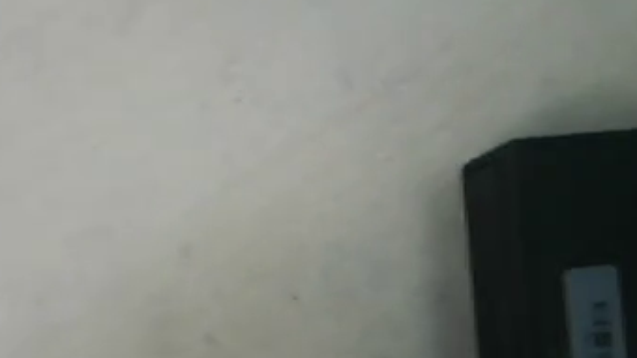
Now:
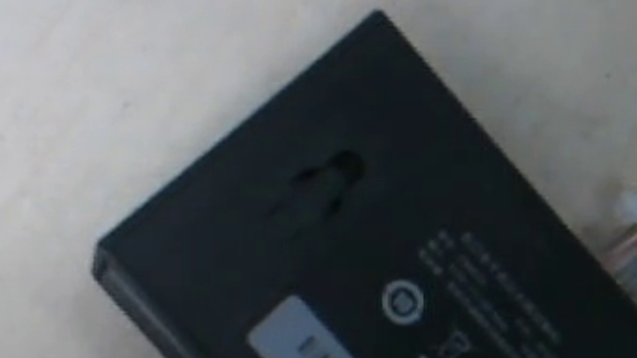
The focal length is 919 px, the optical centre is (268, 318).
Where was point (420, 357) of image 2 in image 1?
out of view
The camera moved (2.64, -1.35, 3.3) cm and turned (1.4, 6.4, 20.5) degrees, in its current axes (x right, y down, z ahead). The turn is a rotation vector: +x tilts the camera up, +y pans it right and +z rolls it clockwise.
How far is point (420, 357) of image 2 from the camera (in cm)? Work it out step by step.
In image 1: out of view, so can't triangulate
Depth ≈ 12.6 cm
